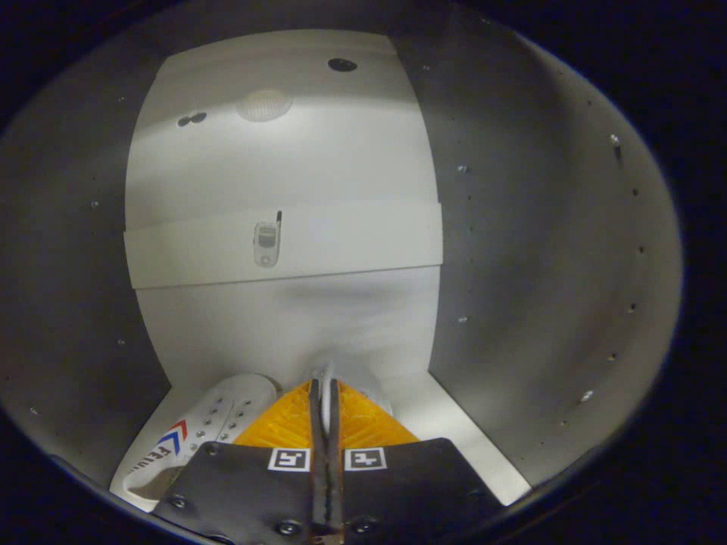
### What distance is the shelf located at (351, 242) from the camera at in m? Digits only.
0.234

### If you measured from the camera, would the spot at (371, 244) or the spot at (494, 228) be closer?
spot at (494, 228)

### From where this photo was taken, how far away is the spot at (334, 227) in m? Digits only.
0.228

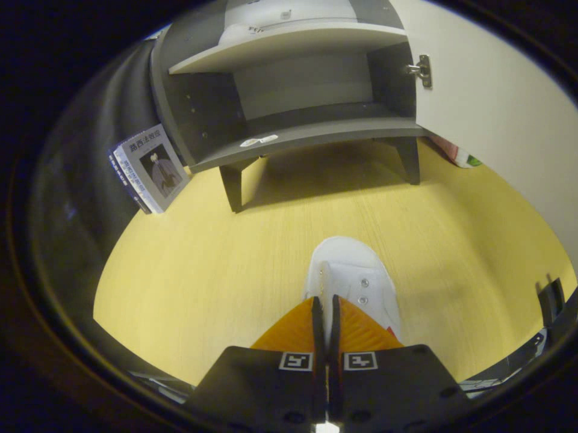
### What distance is the open cabinet located at (300, 129) from the camera at in m? Digits only.
0.274

### If you measured from the camera, would the spot at (280, 309) or the yellow floor located at (191, 270) be closer?
spot at (280, 309)

### From where this photo was taken, how far away is the spot at (294, 90) in m? Digits only.
0.414

